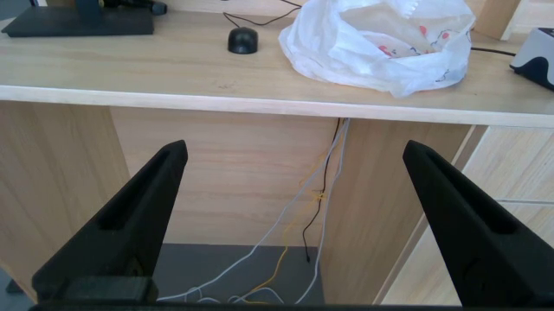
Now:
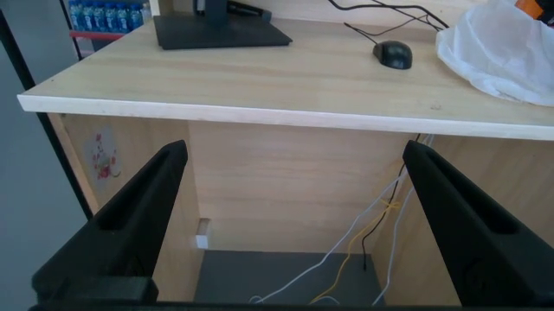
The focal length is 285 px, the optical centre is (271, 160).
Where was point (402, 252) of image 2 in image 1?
[331, 244]
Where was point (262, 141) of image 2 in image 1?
[184, 130]
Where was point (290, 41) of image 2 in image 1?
[153, 29]
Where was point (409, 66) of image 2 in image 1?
[253, 51]
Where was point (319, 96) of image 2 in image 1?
[124, 76]
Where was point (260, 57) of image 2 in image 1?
[109, 43]
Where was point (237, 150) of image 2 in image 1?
[162, 140]
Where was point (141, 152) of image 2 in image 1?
[17, 133]
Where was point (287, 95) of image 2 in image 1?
[95, 75]
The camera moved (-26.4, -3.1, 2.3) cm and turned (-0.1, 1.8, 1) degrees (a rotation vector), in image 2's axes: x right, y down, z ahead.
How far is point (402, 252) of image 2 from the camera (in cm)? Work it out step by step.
Match in image 1: (331, 244)
Lens distortion: small
Without the rotation = (331, 244) rotated by (0.1, -1.8, -1) degrees = (323, 242)
Shift in x = 323 - 402 = -79 px
Pixels from centre = 323 - 271 = 52 px
Depth = (focal length · move right - pixels from centre · move ahead) / shift = (285 · (-26.4) - 52 · 2.3) / (-79) = (-7524 - 119.6) / (-79) = -7643.6 / (-79) = 96.8 cm
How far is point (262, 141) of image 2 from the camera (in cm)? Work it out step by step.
Match in image 1: (184, 130)
Lens distortion: small
Without the rotation = (184, 130) rotated by (0.1, -1.8, -1) degrees = (174, 131)
Shift in x = 174 - 262 = -88 px
Pixels from centre = 174 - 271 = -97 px
Depth = (focal length · move right - pixels from centre · move ahead) / shift = (285 · (-26.4) - (-97) · 2.3) / (-88) = (-7524 - (-223.1)) / (-88) = -7300.9 / (-88) = 83.0 cm
